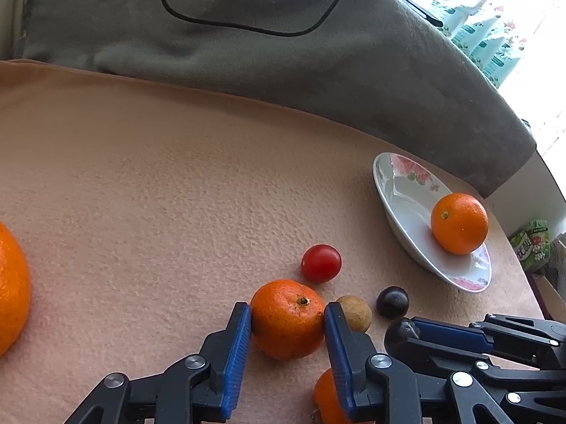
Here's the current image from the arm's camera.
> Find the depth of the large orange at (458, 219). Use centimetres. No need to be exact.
23 cm
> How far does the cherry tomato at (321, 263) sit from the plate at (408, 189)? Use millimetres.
189 mm
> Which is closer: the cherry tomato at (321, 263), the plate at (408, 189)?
the cherry tomato
